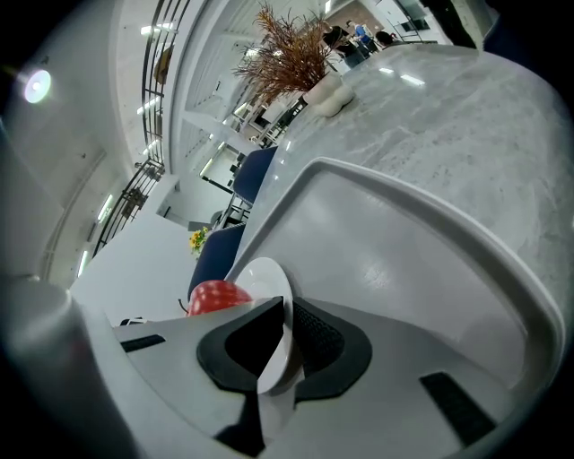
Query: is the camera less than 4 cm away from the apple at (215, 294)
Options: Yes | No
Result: No
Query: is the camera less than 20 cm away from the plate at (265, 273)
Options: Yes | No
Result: Yes
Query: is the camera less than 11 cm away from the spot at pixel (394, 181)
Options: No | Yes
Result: Yes
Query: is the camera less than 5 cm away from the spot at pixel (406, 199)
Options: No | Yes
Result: No
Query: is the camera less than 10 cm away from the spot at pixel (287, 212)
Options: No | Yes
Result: No
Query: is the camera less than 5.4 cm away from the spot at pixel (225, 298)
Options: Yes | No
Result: No
